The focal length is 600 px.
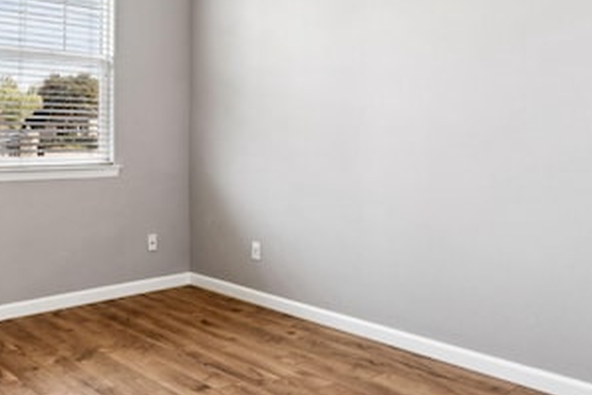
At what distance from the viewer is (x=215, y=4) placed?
4203mm

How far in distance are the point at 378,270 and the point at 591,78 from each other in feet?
4.66

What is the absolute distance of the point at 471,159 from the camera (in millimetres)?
3136

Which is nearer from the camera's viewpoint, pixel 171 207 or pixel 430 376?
pixel 430 376

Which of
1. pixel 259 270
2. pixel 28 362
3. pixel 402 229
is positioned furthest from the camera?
pixel 259 270

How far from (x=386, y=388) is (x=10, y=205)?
2.29m

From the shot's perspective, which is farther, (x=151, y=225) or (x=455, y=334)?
(x=151, y=225)

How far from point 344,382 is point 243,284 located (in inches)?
55.9

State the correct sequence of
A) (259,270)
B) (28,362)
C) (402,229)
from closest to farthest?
(28,362) → (402,229) → (259,270)

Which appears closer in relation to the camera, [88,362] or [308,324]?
[88,362]

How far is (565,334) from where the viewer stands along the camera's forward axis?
295 cm

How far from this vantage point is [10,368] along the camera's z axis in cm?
280

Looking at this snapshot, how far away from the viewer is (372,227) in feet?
11.6

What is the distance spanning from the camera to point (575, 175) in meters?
2.86

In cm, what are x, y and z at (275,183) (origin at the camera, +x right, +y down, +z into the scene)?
(-16, -10, 398)

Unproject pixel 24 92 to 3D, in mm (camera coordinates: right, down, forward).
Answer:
(-1694, -649, 3478)

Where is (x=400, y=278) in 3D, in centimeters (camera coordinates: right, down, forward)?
(52, 41, 345)

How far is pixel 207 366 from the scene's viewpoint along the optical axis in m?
3.04

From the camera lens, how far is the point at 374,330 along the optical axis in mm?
3563

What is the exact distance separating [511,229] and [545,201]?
0.66 feet

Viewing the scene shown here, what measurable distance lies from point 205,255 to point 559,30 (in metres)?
2.71

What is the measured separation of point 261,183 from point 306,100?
0.66 metres

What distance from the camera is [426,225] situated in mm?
3324
